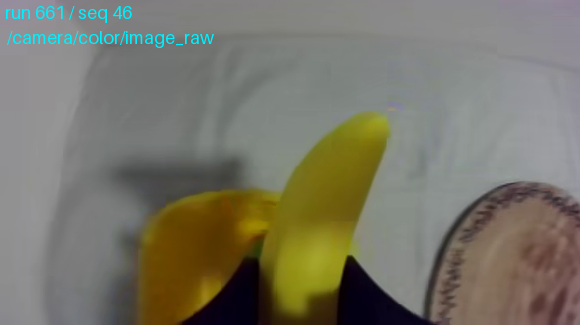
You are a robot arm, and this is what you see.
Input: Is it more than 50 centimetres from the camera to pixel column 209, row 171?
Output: No.
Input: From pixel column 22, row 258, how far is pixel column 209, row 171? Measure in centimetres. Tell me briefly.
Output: Looks like 29.9 centimetres.
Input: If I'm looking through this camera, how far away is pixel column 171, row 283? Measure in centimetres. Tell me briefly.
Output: 30.6 centimetres or so.
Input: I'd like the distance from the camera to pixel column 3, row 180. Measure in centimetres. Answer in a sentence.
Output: It's 30.7 centimetres away.
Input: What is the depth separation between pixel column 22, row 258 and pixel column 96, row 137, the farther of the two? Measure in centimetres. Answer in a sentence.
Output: Pixel column 96, row 137 is farther by 9.7 centimetres.
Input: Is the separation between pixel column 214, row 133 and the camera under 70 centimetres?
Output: Yes.
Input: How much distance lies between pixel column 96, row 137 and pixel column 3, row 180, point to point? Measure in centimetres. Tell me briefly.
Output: Just about 15.9 centimetres.
